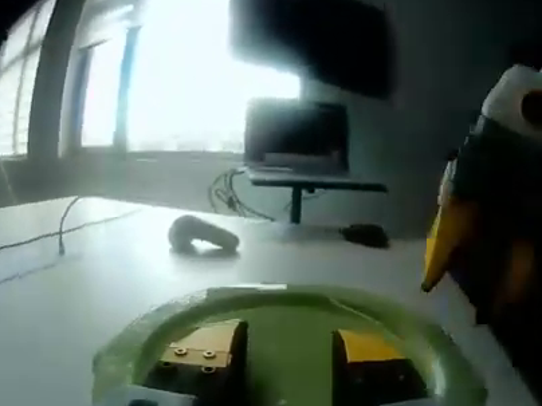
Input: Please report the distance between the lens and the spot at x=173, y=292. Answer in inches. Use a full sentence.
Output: The spot at x=173, y=292 appears at a camera distance of 12.3 inches.
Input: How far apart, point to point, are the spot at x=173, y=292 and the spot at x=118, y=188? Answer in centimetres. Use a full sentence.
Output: Going straight from the spot at x=173, y=292 to the spot at x=118, y=188 covers 143.4 centimetres.
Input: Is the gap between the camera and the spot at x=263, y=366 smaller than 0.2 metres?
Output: yes
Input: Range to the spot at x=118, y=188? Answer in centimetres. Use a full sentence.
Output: In this image, the depth of the spot at x=118, y=188 is roughly 150.1 centimetres.
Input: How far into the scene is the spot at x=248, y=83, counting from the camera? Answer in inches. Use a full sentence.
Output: Relative to the camera, the spot at x=248, y=83 sits at a depth of 51.7 inches.
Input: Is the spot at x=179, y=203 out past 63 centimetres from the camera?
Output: yes
